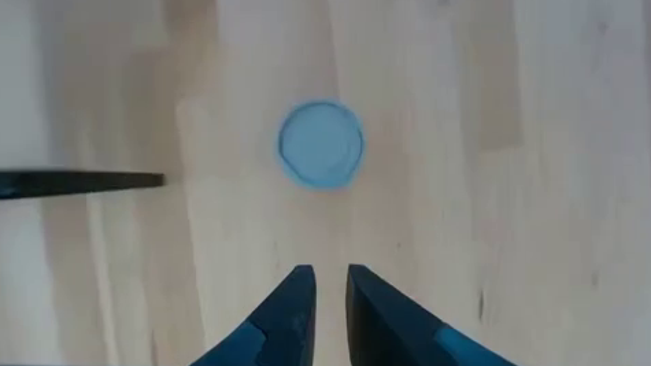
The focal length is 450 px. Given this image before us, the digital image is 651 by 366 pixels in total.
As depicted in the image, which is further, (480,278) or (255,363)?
(480,278)

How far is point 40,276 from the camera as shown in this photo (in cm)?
38.5

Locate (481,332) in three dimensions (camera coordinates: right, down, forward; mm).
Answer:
(128, 124, 370)

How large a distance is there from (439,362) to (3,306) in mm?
466

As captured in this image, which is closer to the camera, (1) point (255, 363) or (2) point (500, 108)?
(1) point (255, 363)

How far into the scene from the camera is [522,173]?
36.7 cm

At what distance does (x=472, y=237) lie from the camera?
1.212 ft

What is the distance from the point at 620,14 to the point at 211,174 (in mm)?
344

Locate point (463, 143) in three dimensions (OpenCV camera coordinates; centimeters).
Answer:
(11.0, -3.1, 36.9)

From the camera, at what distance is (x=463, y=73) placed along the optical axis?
368mm

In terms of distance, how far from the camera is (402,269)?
0.37m

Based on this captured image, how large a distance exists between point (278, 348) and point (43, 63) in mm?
420

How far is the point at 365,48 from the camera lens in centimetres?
37.1

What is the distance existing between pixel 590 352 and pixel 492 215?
0.447 feet

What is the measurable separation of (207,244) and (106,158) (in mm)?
120

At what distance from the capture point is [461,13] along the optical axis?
367 millimetres

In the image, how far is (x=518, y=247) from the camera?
0.37 metres

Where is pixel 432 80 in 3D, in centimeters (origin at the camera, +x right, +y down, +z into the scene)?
(8.4, -8.2, 36.9)

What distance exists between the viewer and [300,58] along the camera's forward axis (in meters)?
0.37

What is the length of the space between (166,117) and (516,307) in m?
0.33

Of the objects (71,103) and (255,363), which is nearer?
(255,363)
